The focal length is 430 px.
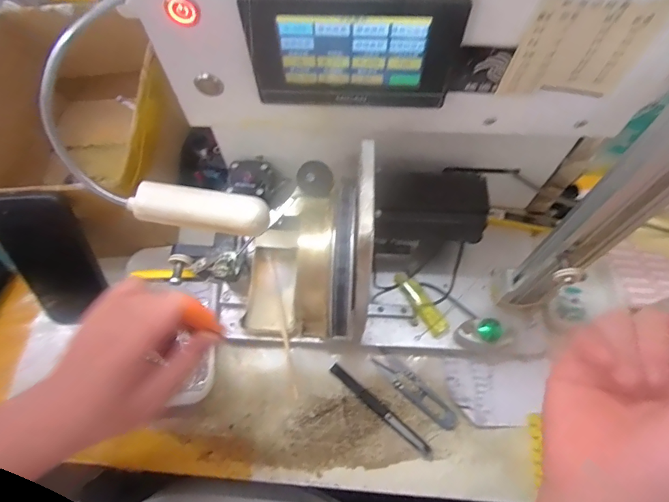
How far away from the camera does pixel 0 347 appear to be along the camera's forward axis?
1.580 feet

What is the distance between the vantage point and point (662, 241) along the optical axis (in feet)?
1.595

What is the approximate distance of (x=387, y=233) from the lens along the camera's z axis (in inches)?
19.25

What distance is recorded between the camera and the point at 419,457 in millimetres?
417

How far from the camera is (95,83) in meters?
0.568

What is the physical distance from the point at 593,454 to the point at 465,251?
0.831 feet

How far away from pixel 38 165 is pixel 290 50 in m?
0.452

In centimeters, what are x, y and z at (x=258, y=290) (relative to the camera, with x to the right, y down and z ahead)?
(-8.3, 4.3, 46.3)

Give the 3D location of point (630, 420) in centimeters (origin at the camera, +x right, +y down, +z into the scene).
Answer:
(17.2, 9.8, 25.0)

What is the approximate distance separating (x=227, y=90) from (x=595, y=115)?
278mm

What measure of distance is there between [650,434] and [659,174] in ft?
0.480

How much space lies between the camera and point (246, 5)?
0.816ft

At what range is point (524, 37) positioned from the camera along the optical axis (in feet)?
0.858

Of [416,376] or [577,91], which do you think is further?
[416,376]

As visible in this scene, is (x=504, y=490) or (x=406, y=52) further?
(x=504, y=490)

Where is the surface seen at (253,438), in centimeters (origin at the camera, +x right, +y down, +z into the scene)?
(-8.2, 18.8, 42.9)

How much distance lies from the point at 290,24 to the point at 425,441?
1.254 feet

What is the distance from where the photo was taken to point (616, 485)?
9.51 inches

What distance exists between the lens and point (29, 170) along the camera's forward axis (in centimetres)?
54.9

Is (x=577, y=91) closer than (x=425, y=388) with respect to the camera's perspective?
Yes

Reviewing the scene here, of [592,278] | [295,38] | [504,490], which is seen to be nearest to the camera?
[295,38]

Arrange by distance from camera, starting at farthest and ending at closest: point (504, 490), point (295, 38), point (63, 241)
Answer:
point (63, 241)
point (504, 490)
point (295, 38)
